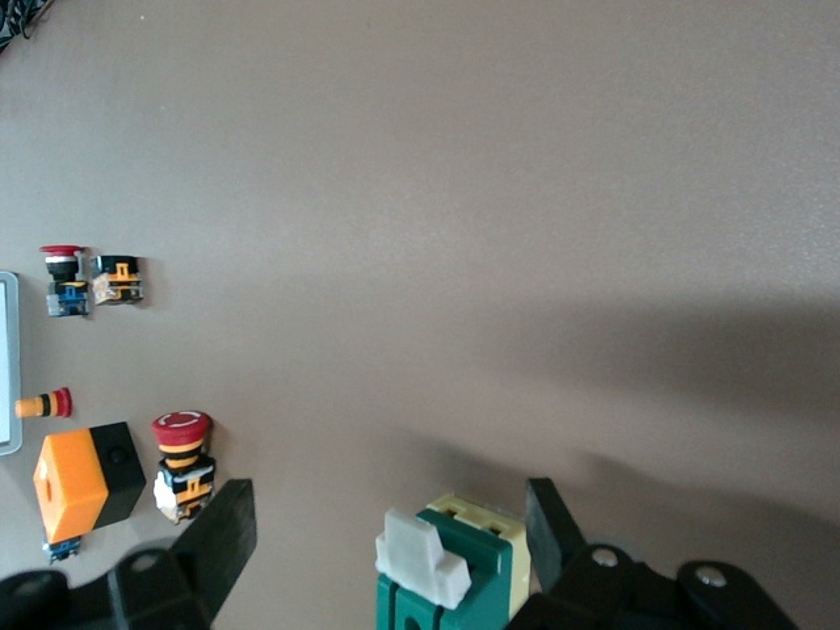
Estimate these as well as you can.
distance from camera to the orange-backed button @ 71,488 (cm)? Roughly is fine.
43
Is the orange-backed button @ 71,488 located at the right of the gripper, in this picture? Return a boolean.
false
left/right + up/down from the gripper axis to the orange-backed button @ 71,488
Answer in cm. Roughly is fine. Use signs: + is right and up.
[-29, -12]
